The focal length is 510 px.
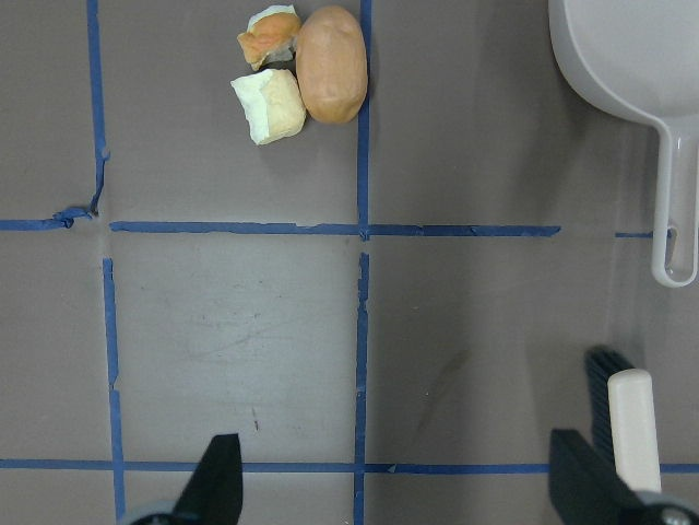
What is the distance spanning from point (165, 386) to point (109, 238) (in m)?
0.15

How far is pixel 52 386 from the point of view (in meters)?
0.49

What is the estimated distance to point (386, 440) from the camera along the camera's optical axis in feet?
1.64

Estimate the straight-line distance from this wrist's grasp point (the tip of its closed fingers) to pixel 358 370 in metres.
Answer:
0.33

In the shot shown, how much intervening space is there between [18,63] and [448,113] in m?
0.38

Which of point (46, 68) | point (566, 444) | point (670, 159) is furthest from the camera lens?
point (46, 68)

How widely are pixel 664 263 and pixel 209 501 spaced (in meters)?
0.41

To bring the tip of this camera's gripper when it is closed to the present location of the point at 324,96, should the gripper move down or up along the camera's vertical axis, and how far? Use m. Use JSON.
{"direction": "up", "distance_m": 0.189}

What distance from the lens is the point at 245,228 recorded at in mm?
467

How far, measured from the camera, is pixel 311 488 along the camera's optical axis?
506 mm

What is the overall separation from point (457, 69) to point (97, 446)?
0.49 meters

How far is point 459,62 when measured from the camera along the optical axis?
1.470 ft

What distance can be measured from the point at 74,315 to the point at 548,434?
0.47 meters

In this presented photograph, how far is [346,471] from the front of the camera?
504mm

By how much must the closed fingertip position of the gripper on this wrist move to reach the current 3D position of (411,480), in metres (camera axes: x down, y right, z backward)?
(0.158, 0.046, -0.345)

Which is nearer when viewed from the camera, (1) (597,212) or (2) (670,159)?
(2) (670,159)

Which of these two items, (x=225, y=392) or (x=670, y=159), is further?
(x=225, y=392)

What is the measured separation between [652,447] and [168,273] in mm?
463

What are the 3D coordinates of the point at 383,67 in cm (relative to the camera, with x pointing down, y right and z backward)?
(-17.4, 2.8, -44.8)

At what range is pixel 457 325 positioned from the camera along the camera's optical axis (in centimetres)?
48.2

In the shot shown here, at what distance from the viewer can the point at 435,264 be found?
0.47m

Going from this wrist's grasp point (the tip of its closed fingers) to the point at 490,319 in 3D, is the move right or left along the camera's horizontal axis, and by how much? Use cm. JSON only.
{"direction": "right", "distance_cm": 11.9}

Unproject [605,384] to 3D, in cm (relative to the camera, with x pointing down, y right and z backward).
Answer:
(10.8, 22.7, -45.4)

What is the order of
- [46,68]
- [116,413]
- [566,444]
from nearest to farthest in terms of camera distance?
[566,444], [46,68], [116,413]

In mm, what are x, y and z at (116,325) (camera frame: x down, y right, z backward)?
(58, -224, -481)

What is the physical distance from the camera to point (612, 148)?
0.46m
